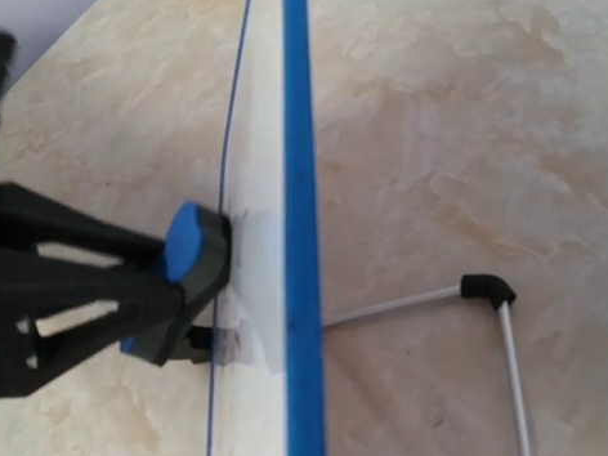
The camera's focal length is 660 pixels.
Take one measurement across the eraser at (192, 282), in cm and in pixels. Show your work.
Physical span: about 7.1 cm
Endpoints: (159, 365), (220, 213)
Span in the image = sqrt((220 - 159)^2 + (365 - 213)^2) = 164 px
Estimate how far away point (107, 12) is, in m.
0.601
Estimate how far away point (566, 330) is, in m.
0.263
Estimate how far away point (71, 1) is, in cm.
66.1
